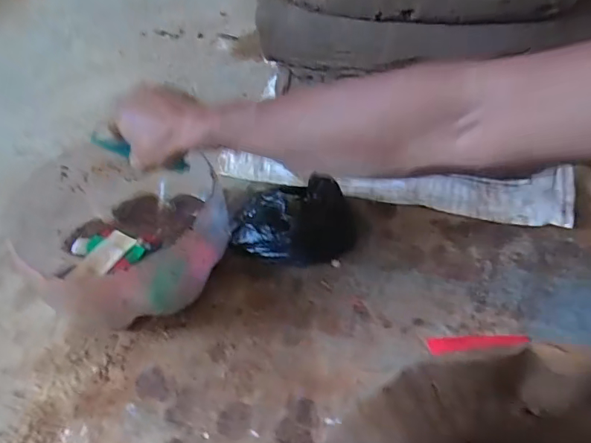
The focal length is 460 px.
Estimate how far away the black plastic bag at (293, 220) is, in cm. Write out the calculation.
Endpoints: (233, 221), (356, 221)
Actual span ≈ 16.4 cm
Span in the image = 356 − 233 = 123 px
Distance from the camera = focal length × actual span ÷ span in the image = 460 × 16.4 ÷ 123 = 61.3 cm
